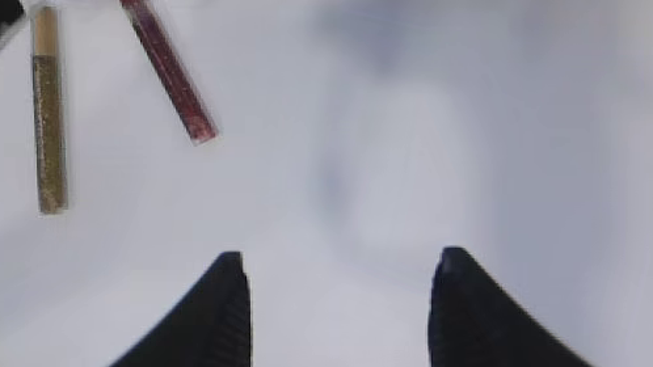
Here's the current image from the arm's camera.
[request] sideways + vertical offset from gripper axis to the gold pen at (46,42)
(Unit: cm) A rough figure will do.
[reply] Left 17cm and down 4cm.
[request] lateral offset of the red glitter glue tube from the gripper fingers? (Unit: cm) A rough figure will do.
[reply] Left 9cm.
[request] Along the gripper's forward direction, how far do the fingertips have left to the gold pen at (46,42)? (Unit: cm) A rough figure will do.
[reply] 29cm.
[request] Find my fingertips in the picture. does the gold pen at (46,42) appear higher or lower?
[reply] Higher.
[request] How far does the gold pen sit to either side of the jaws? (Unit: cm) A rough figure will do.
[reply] Left 17cm.
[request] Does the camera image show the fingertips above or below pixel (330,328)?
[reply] Above.
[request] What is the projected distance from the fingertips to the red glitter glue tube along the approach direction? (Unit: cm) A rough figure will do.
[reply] 27cm.
